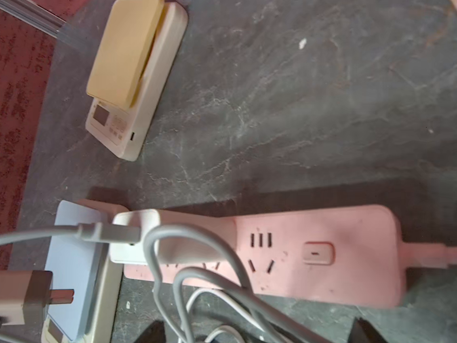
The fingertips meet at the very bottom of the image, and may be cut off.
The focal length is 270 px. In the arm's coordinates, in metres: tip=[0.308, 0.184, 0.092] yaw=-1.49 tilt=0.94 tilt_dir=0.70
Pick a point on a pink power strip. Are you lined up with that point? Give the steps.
Pink power strip: pixel (322, 255)
Going straight down, the gripper lands at: (343, 309)
Error right in the image ≈ 0.002 m
Error up in the image ≈ 0.028 m
Image right, in the arm's axes = (cos(yaw), sin(yaw)) = (cos(-1.49), sin(-1.49)) = (0.081, -0.997)
Image up, in the arm's axes = (-sin(yaw), cos(yaw)) = (0.997, 0.081)
Move = error right × image right + error up × image up = 0.002 × (0.081, -0.997) + 0.028 × (0.997, 0.081) = (0.028, 0.000) m
Target = tip + move = (0.308, 0.184) + (0.028, 0.000) = (0.336, 0.184) m
Distance to move = √(0.028² + 0.000²) = 0.028 m
Lined up (within 0.02 m)? 0.028 ≥ 0.02, so no
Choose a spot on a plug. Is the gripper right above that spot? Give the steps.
Plug: pixel (15, 295)
Going straight down, the gripper lands at: (343, 309)
Error right in the image ≈ -0.190 m
Error up in the image ≈ 0.001 m
Image right, in the arm's axes = (cos(yaw), sin(yaw)) = (cos(-1.49), sin(-1.49)) = (0.081, -0.997)
Image up, in the arm's axes = (-sin(yaw), cos(yaw)) = (0.997, 0.081)
Move = error right × image right + error up × image up = -0.190 × (0.081, -0.997) + 0.001 × (0.997, 0.081) = (-0.014, 0.190) m
Target = tip + move = (0.308, 0.184) + (-0.014, 0.190) = (0.294, 0.374) m
Distance to move = √((-0.014)² + 0.190²) = 0.191 m
Lined up (within 0.02 m)? 0.191 ≥ 0.02, so no
